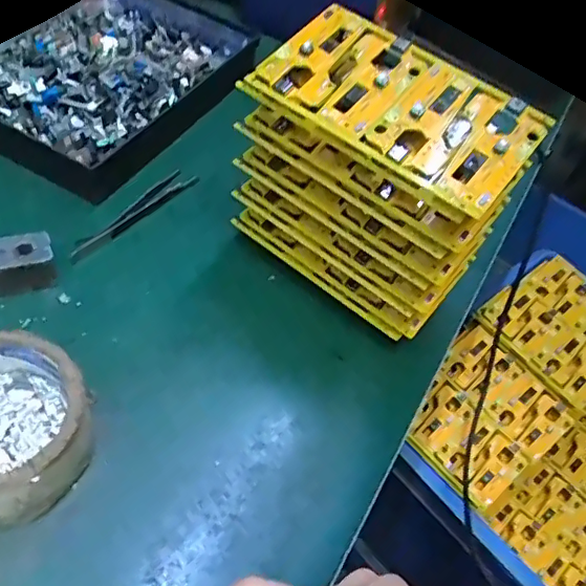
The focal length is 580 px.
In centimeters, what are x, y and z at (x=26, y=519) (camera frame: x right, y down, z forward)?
(-12.9, 11.0, 28.0)

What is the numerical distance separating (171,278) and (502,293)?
17.26 inches

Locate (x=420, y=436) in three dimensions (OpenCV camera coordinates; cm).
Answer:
(13.3, 15.0, 60.9)

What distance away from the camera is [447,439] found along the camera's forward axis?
0.61 metres

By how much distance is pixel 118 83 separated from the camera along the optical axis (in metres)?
0.45

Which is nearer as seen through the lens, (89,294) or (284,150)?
(284,150)

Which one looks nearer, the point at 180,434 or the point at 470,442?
the point at 180,434

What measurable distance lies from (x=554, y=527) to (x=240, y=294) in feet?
1.66

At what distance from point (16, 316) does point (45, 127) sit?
0.16 meters

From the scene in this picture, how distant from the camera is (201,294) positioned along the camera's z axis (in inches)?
15.16

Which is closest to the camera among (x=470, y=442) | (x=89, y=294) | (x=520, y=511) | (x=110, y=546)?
(x=110, y=546)

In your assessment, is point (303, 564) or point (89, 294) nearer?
point (303, 564)

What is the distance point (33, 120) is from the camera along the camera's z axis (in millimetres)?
439

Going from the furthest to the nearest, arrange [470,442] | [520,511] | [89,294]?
[520,511]
[470,442]
[89,294]

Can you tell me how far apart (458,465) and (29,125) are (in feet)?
1.62

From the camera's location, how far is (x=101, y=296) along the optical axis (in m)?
0.37

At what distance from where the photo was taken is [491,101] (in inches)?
12.12

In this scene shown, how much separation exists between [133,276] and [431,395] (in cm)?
38.3

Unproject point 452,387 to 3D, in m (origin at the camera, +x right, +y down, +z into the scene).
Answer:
(0.175, 0.104, 0.642)

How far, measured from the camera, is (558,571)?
0.63m

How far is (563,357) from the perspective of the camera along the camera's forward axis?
64.7cm

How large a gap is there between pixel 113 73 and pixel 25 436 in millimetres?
290

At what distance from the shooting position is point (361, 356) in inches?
14.92
